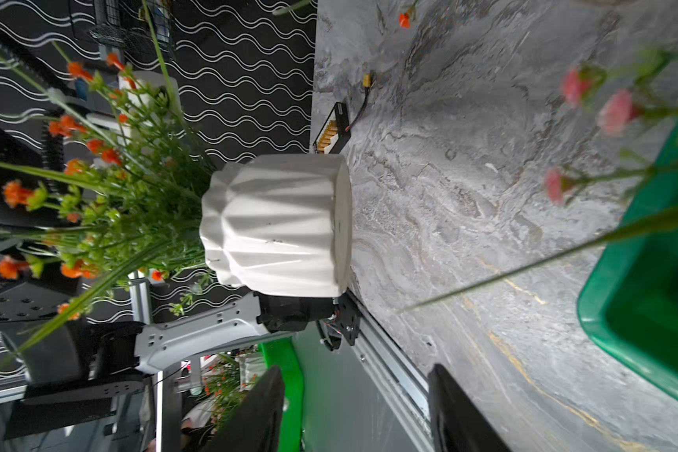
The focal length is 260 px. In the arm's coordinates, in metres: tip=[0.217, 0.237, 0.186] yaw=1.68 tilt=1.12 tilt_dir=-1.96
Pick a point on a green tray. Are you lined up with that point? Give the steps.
Green tray: pixel (644, 265)
Going straight down, the gripper lands at: (585, 310)
Offset right in the picture ~ 0.038 m
Offset up in the picture ~ 0.036 m
Picture right, in the arm's axes = (cos(yaw), sin(yaw)) = (cos(1.68), sin(1.68)) = (-0.109, 0.994)
Picture up, in the arm's axes = (-sin(yaw), cos(yaw)) = (-0.994, -0.109)
Move = offset right * picture right + offset up * picture up = 0.038 * (-0.109, 0.994) + 0.036 * (-0.994, -0.109) = (-0.040, 0.034) m
Goal = tip + move = (0.217, 0.237) + (-0.040, 0.034) = (0.177, 0.271) m
Distance to move = sqrt((-0.040)**2 + 0.034**2) = 0.052 m
Lined up (within 0.02 m)? 0.052 >= 0.02, so no
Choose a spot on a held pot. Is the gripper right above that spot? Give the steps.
Held pot: pixel (277, 224)
Going straight down, the gripper lands at: (585, 310)
Offset right in the picture ~ -0.061 m
Offset up in the picture ~ 0.053 m
Picture right, in the arm's axes = (cos(yaw), sin(yaw)) = (cos(1.68), sin(1.68)) = (-0.109, 0.994)
Picture up, in the arm's axes = (-sin(yaw), cos(yaw)) = (-0.994, -0.109)
Move = offset right * picture right + offset up * picture up = -0.061 * (-0.109, 0.994) + 0.053 * (-0.994, -0.109) = (-0.046, -0.066) m
Goal = tip + move = (0.217, 0.237) + (-0.046, -0.066) = (0.171, 0.171) m
Distance to move = sqrt((-0.046)**2 + (-0.066)**2) = 0.080 m
Lined up (within 0.02 m)? 0.080 >= 0.02, so no
